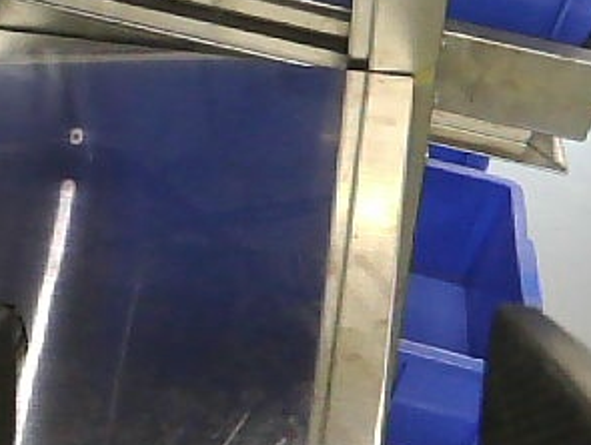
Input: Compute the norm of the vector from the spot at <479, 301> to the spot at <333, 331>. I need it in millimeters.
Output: 748mm
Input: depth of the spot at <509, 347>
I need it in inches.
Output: 4.5in
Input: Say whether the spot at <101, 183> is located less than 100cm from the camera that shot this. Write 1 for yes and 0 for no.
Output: 1
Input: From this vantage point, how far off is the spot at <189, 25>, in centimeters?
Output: 72.3cm
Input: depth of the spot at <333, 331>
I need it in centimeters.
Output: 49.6cm
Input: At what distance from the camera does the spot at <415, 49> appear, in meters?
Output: 0.681m
